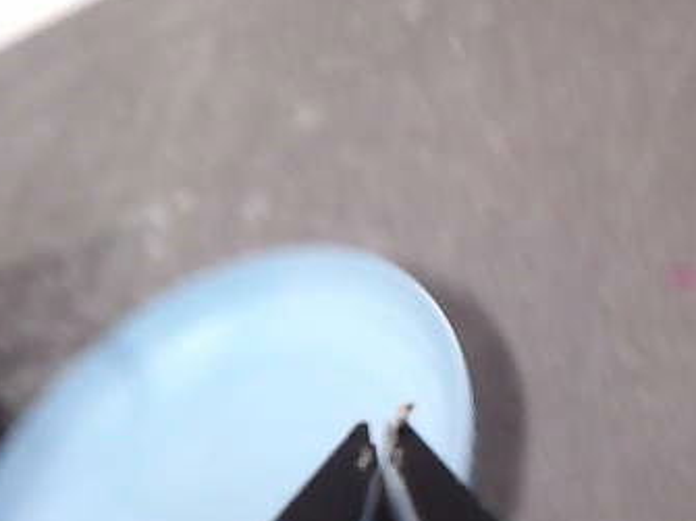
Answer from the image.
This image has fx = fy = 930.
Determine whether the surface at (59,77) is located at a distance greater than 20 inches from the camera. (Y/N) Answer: Y
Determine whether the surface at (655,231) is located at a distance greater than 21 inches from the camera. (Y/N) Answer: N
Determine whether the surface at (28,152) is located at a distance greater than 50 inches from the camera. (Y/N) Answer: N
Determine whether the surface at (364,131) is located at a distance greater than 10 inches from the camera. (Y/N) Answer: Y
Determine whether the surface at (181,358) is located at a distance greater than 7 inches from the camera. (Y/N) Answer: Y
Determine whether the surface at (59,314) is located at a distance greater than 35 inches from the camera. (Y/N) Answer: N
